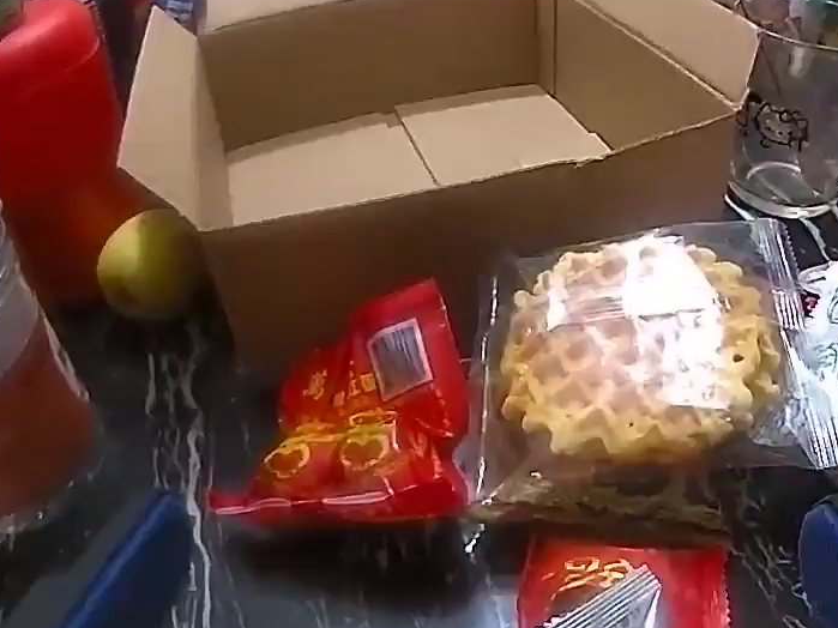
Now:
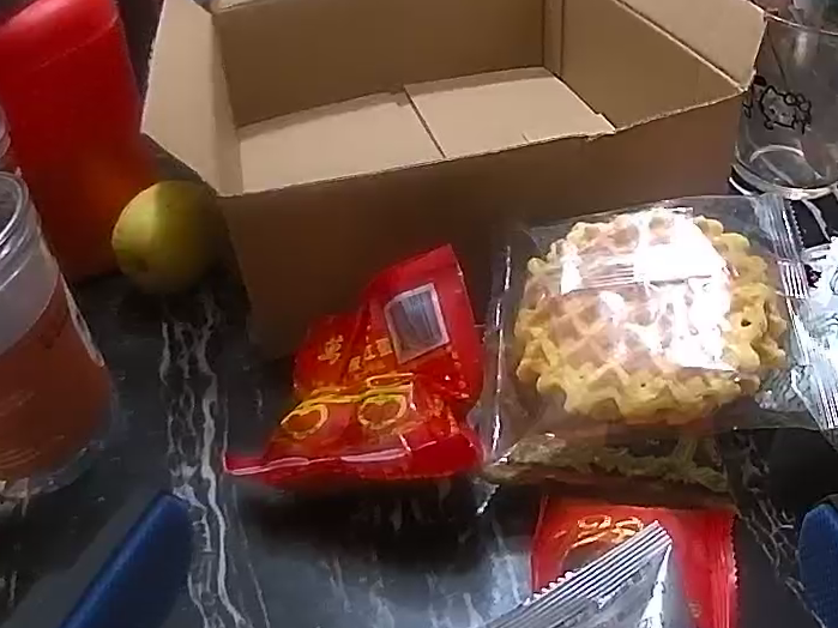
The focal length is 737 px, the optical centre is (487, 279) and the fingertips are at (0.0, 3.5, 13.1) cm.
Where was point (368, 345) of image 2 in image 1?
[352, 381]
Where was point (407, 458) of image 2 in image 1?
[389, 501]
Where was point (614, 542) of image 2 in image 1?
[602, 586]
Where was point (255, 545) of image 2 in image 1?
[241, 583]
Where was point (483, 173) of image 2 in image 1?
[471, 201]
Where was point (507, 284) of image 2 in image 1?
[493, 318]
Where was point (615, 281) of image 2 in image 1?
[603, 315]
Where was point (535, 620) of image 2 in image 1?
out of view
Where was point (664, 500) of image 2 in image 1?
[655, 539]
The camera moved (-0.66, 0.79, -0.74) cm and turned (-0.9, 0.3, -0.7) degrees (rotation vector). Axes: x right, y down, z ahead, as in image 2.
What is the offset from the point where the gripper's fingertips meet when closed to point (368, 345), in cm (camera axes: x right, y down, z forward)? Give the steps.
Same point in image 1: (352, 381)
Lens distortion: small
Without the rotation = (352, 381) rotated by (0.9, -0.3, 0.7) degrees = (347, 368)
Parallax in y = 368 - 345 = 23 px
Pixels from centre = 368 - 279 = 89 px
Depth = (focal length * move down - pixels from centre * move ahead) / parallax = (737 * 0.79 - 89 * (-0.74)) / 23 = (582.23 - (-65.86)) / 23 = 648.09 / 23 = 28.2 cm
Right of the camera = (x - centre x) * depth / focal length = (368 - 487) * 28.2 / 737 = -4.6 cm
Down from the camera = (y - centre y) * depth / focal length = (345 - 279) * 28.2 / 737 = 2.5 cm
From the fingertips = (right, down, depth) - fingertips = (-4.6, 2.5, 28.2) - (0.0, 3.5, 13.1) = (-4.6, -1.0, 15.1) cm
Between the fingers? no
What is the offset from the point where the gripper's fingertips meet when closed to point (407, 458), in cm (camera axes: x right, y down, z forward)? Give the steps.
Same point in image 1: (389, 501)
Lens distortion: too large to triangulate
Depth by eye ≈ 22.2 cm
Right of the camera = (x - centre x) * depth / focal length = (407 - 487) * 22.2 / 737 = -2.4 cm
Down from the camera = (y - centre y) * depth / focal length = (458 - 279) * 22.2 / 737 = 5.4 cm
From the fingertips = (right, down, depth) - fingertips = (-2.4, 5.4, 22.2) - (0.0, 3.5, 13.1) = (-2.4, 1.9, 9.1) cm
Between the fingers? no
